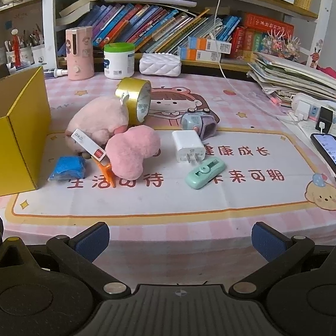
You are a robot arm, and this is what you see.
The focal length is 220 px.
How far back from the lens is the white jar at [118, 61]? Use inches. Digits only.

21.3

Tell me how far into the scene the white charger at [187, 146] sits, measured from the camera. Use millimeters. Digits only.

322

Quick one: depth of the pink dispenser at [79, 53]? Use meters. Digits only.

0.517

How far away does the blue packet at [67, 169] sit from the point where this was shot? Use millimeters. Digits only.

268

